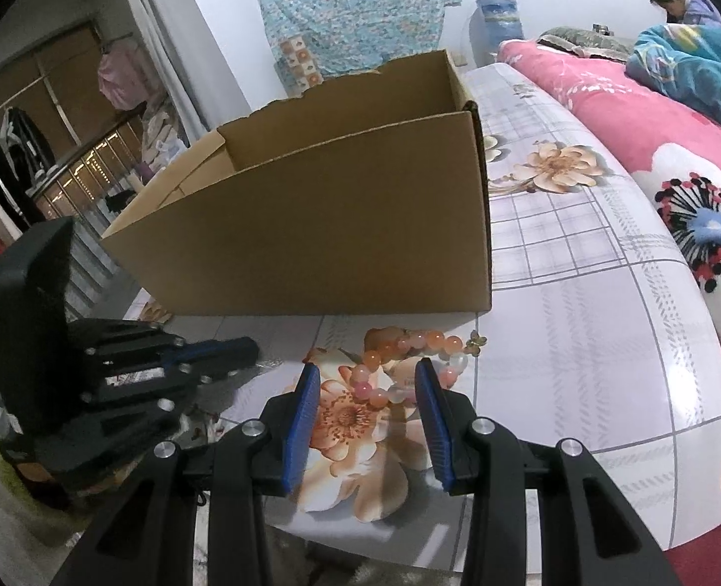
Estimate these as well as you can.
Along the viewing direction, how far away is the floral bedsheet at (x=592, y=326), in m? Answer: 0.121 metres
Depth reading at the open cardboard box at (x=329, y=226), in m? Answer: 0.133 metres
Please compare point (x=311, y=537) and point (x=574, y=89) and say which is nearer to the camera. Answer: point (x=311, y=537)
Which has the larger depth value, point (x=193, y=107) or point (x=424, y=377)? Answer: point (x=193, y=107)
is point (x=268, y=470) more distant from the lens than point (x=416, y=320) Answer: no
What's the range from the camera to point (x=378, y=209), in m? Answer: 0.120 metres
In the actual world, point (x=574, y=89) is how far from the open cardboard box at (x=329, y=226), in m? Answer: 0.433 metres
